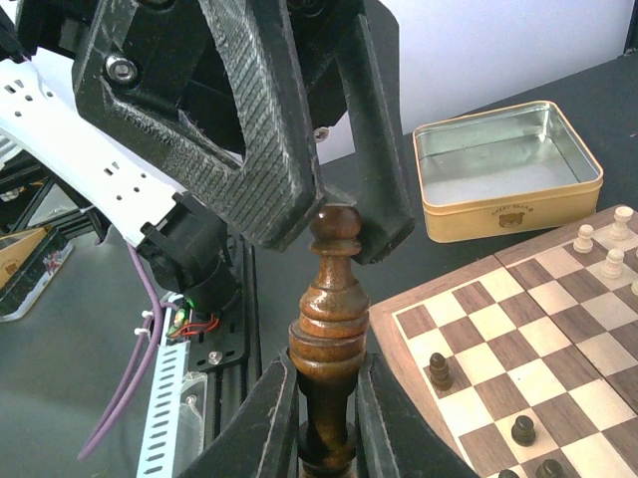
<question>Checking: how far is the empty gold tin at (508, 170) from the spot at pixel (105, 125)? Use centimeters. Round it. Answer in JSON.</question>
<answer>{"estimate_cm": 52}</answer>
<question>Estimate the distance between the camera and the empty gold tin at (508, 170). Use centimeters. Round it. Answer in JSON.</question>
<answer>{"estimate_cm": 52}</answer>
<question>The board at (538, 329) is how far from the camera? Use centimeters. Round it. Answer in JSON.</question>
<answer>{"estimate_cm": 33}</answer>
